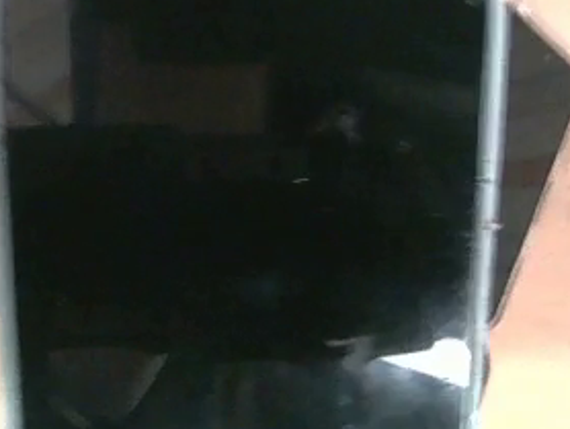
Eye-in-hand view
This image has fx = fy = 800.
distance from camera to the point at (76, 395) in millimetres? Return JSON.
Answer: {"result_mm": 113}
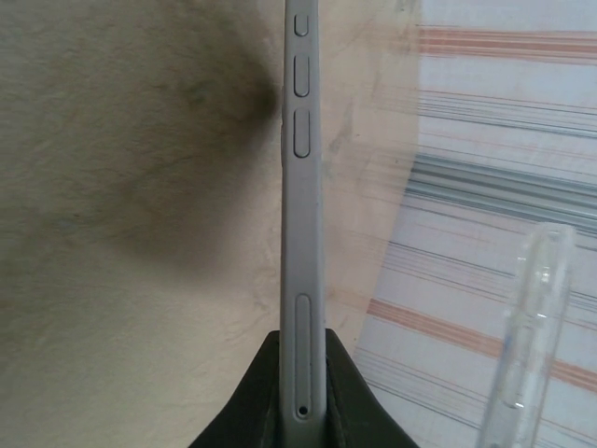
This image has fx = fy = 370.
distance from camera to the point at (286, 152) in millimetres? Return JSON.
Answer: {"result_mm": 82}
